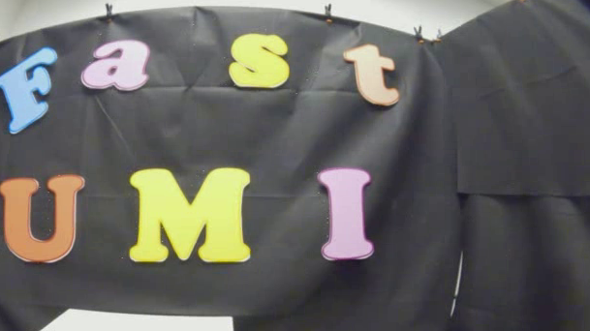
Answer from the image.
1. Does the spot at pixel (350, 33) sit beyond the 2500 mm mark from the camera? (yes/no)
No
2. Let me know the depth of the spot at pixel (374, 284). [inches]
Approx. 35.9 in
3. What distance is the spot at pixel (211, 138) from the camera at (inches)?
Approx. 36.8 in
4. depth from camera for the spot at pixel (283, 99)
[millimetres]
Approx. 1010 mm
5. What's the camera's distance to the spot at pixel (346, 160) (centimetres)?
Approx. 99.5 cm
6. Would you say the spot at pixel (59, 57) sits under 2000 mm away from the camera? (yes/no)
Yes
